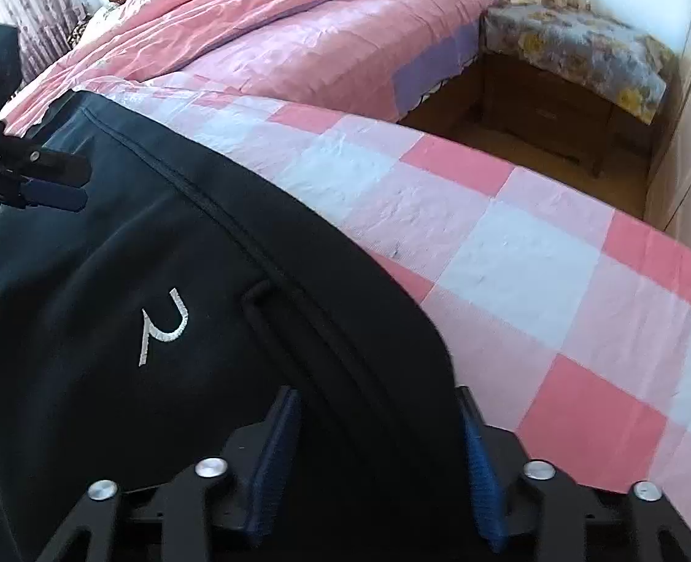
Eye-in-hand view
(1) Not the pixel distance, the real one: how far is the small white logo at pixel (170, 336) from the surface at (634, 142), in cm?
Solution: 154
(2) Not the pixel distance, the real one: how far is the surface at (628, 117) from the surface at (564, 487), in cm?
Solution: 123
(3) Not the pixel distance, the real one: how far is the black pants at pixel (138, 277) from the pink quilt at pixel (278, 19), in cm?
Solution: 85
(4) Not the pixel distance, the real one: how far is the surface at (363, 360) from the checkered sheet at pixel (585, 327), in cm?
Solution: 9
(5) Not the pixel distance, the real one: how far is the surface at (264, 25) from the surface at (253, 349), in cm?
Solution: 88
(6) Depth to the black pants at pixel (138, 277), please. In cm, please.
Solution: 17
